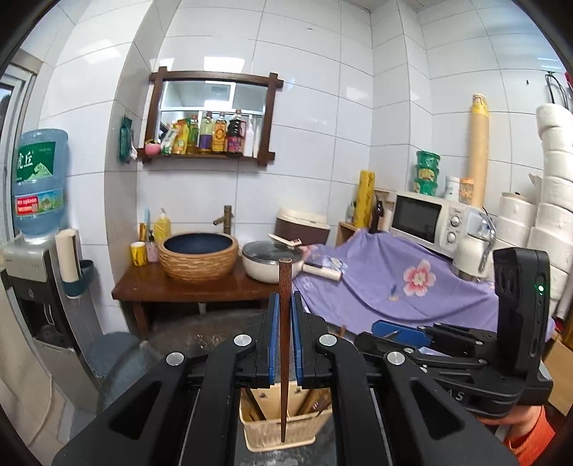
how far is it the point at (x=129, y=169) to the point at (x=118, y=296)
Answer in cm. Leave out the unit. 62.1
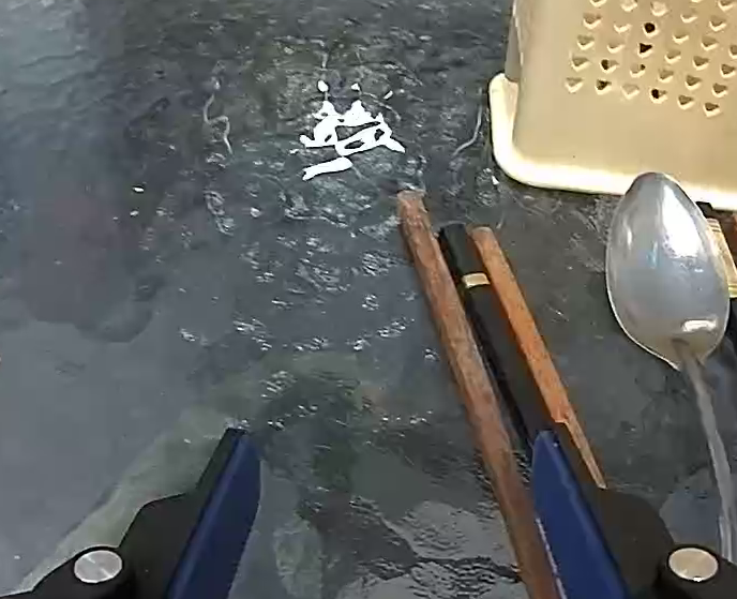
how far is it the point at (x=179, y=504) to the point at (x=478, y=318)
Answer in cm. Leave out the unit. 9.3
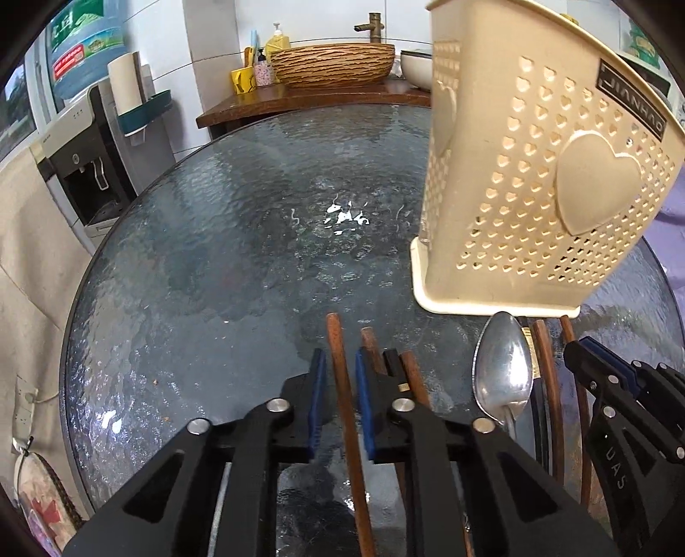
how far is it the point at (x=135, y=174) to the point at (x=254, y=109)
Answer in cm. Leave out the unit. 38.6
